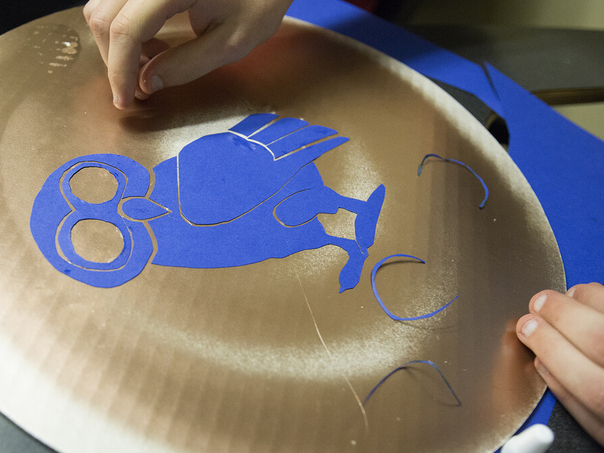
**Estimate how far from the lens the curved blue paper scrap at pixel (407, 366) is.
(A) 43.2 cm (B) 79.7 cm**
A

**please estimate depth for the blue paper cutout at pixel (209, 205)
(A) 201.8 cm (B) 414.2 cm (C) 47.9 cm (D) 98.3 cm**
C

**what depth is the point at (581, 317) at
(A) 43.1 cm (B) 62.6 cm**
A

